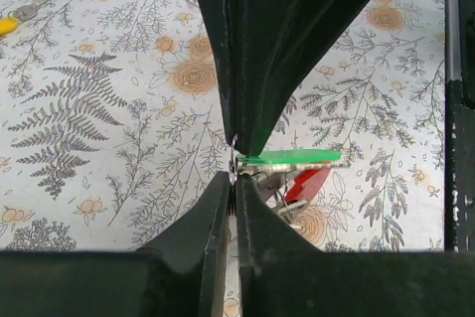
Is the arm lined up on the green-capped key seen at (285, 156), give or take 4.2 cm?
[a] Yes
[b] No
[a] Yes
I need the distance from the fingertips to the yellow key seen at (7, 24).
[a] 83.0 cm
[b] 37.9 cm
[b] 37.9 cm
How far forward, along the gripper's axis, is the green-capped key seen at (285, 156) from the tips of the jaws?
1.6 cm.
